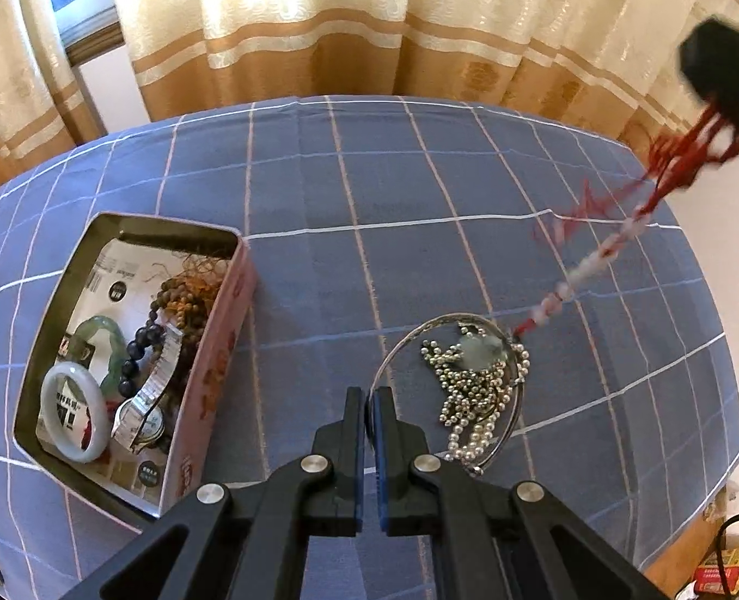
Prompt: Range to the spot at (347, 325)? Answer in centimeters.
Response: 23.2 cm.

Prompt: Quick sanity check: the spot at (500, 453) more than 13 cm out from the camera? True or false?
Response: True.

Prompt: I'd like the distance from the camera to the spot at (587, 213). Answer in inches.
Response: 12.6 in.

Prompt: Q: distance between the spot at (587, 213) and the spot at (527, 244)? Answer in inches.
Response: 4.9 in.

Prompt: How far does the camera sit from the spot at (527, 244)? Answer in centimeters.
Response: 28.0 cm.

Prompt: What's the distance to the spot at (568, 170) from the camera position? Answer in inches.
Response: 13.7 in.

